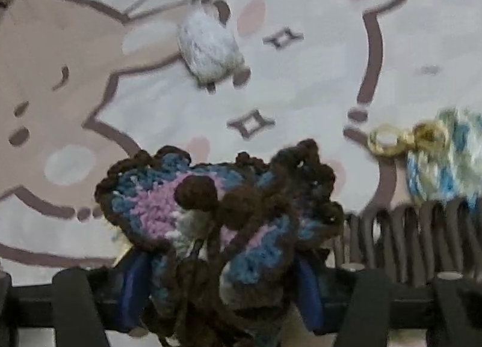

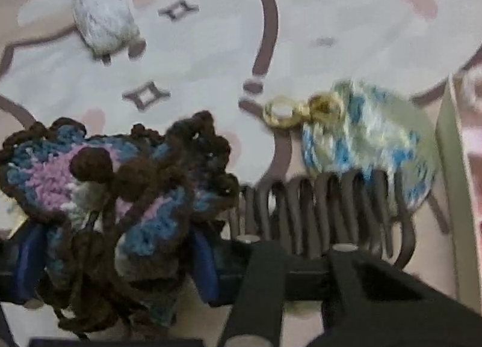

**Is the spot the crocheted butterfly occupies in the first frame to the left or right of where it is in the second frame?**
Right

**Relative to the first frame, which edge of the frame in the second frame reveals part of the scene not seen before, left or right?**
Right

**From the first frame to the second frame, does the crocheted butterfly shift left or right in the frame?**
Left

